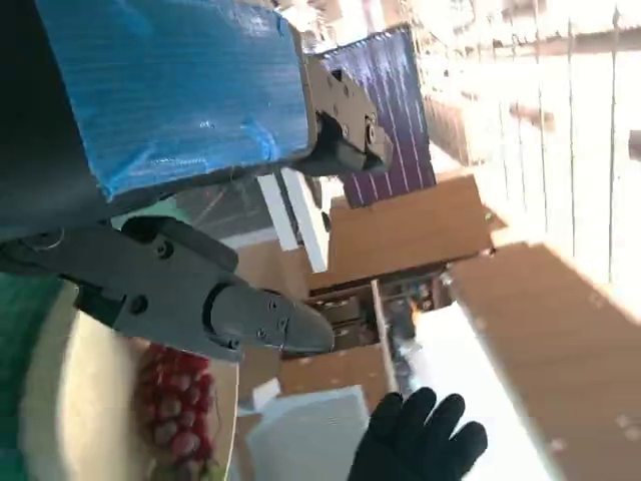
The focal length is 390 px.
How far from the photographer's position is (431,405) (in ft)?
1.02

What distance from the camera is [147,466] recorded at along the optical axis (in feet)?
1.07

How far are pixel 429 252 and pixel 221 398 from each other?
423.8 centimetres

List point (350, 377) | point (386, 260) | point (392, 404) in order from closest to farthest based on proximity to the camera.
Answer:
point (392, 404) < point (350, 377) < point (386, 260)

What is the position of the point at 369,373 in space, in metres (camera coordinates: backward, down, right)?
(-2.748, 0.912, 0.350)

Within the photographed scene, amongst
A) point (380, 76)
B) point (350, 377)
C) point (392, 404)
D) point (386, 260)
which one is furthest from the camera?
point (386, 260)

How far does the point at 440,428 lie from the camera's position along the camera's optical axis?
11.72 inches

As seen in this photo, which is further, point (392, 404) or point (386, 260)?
point (386, 260)

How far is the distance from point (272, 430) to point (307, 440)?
10.3cm

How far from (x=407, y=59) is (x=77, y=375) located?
1.29 meters

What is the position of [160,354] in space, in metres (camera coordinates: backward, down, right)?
(-0.372, 0.106, -0.151)

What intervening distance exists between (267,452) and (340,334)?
7.470ft

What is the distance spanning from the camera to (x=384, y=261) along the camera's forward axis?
14.589ft

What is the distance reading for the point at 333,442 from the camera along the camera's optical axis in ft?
3.60

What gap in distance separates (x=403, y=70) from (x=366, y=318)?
2584 millimetres

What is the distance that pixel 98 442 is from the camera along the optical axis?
0.941 ft

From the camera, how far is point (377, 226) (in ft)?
14.87

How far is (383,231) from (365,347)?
5.932ft

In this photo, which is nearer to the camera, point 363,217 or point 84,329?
point 84,329

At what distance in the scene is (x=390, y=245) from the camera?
4.48m

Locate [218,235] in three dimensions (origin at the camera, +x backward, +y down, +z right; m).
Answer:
(-1.755, -0.031, -0.447)

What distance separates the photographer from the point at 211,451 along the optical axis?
0.35 m

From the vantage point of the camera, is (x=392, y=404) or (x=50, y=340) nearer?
(x=50, y=340)
